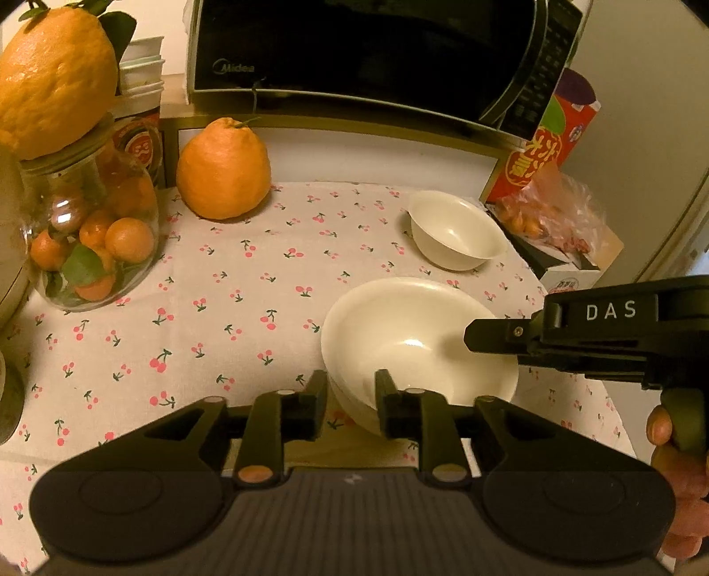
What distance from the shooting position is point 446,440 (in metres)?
0.071

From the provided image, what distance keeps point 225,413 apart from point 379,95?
1.086ft

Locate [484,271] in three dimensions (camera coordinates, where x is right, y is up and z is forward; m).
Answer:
(0.148, 0.032, 0.347)

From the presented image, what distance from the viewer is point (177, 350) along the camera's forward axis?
0.201 meters

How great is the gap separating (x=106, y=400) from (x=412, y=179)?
450 mm

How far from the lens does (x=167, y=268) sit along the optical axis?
0.242m

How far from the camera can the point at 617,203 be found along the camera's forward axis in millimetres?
559

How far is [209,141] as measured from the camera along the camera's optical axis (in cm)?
24.5

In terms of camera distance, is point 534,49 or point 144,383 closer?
point 144,383

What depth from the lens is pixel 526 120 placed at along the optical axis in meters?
0.357

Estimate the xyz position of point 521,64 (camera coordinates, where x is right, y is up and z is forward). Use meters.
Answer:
(0.193, 0.269, 0.265)

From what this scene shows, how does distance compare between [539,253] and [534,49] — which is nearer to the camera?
[534,49]

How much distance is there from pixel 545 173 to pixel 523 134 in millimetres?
261

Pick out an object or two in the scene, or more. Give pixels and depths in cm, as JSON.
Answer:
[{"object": "smaller white bowl", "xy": [457, 231], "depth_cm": 36.4}, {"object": "cherry-print cloth", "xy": [200, 288], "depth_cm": 24.0}, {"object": "big orange fruit", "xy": [224, 171], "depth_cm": 25.5}, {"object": "large white bowl", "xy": [417, 341], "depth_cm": 22.0}, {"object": "red carton", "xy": [545, 146], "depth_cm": 57.0}, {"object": "microwave", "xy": [364, 53], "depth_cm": 25.4}]

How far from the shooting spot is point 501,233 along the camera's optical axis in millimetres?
332

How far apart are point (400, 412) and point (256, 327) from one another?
15.9 centimetres

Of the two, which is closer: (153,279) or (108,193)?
(108,193)

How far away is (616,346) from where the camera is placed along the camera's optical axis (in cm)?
9.1
